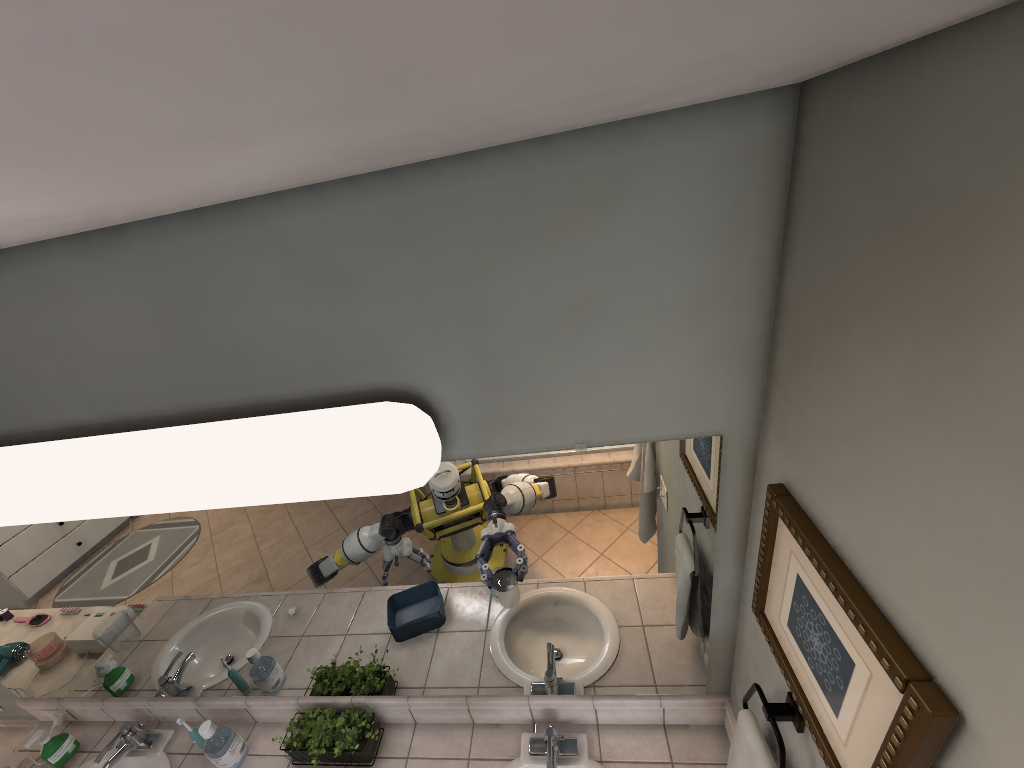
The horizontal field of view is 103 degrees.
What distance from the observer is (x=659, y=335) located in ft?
2.342

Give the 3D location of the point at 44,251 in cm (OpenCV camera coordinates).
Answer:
(-84.5, -24.0, 73.3)

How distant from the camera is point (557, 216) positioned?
2.097 ft

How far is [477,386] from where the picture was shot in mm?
789

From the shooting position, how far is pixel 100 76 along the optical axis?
13.4 centimetres

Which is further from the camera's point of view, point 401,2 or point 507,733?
point 507,733

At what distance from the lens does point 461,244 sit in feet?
2.198

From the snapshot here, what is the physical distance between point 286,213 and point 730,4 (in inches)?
27.03

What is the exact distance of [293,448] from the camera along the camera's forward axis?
73.4 centimetres

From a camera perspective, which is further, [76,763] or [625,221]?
[76,763]

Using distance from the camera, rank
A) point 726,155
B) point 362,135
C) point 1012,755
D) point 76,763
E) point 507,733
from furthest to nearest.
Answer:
point 76,763, point 507,733, point 726,155, point 1012,755, point 362,135

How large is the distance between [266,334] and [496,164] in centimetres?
52.9

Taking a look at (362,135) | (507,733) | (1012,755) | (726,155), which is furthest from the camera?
(507,733)

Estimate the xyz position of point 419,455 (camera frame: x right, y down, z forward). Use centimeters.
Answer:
(-16.7, 12.9, 73.3)

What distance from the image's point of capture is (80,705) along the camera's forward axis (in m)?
1.522

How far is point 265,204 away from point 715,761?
1.779 m

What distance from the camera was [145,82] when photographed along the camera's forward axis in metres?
0.145

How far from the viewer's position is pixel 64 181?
28.1 centimetres

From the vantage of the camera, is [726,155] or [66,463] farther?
[66,463]

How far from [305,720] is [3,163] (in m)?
1.736

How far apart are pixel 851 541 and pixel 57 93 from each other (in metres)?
0.805

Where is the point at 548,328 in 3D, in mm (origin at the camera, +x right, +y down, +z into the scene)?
(65, -99, 724)

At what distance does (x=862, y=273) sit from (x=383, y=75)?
1.797ft
